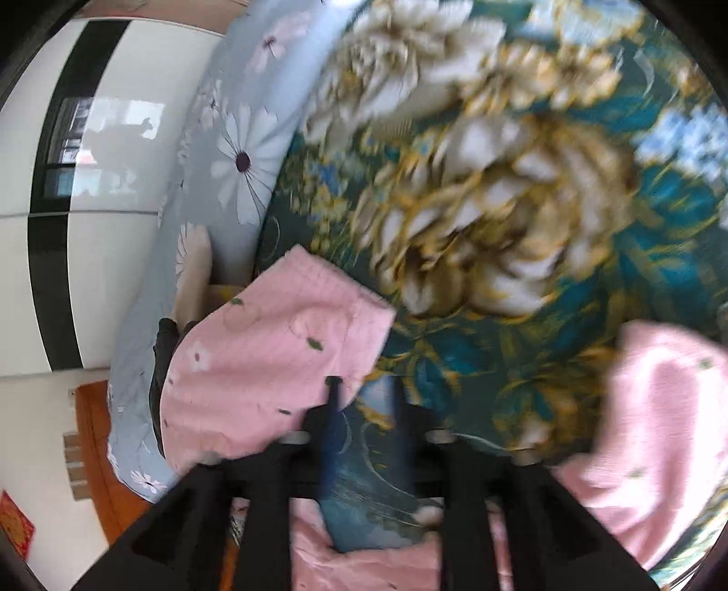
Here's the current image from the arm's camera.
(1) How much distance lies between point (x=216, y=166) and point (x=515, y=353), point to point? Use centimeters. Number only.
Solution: 45.4
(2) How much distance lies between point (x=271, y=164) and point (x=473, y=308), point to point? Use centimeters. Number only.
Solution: 29.6
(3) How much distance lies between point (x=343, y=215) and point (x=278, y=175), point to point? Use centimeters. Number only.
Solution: 14.3
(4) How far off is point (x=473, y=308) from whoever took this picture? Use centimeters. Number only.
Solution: 19.3
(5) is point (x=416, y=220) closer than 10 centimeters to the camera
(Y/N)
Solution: N
